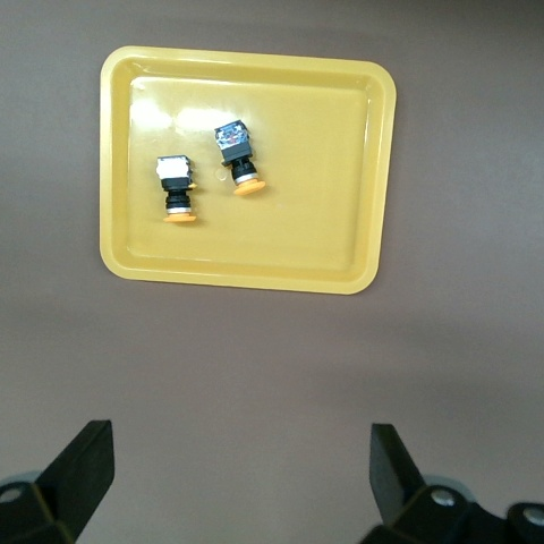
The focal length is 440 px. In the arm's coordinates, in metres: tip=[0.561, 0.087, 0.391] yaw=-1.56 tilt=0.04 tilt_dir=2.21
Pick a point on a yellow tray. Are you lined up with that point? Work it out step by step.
Yellow tray: at (315, 116)
Where the gripper would land: (272, 280)
Offset right in the picture ≈ 0.053 m
Offset up in the picture ≈ 0.194 m
Picture right, in the arm's axes = (cos(yaw), sin(yaw)) = (cos(-1.56), sin(-1.56)) = (0.011, -1.000)
Picture up, in the arm's axes = (-sin(yaw), cos(yaw)) = (1.000, 0.011)
Move = offset right × picture right + offset up × picture up = 0.053 × (0.011, -1.000) + 0.194 × (1.000, 0.011) = (0.195, -0.051) m
New position = tip + move = (0.561, 0.087) + (0.195, -0.051) = (0.756, 0.036) m
Distance to move = √(0.195² + (-0.051)²) = 0.202 m
Lined up (within 0.02 m)? 0.202 ≥ 0.02, so no
